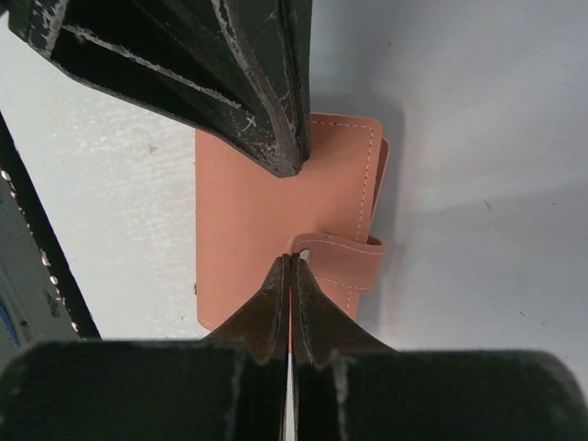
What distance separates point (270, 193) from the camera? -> About 0.16 m
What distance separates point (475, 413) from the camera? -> About 0.03 m
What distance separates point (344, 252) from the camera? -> About 0.15 m
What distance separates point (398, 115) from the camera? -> About 0.15 m
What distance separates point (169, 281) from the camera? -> About 0.21 m
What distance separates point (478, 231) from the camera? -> About 0.15 m
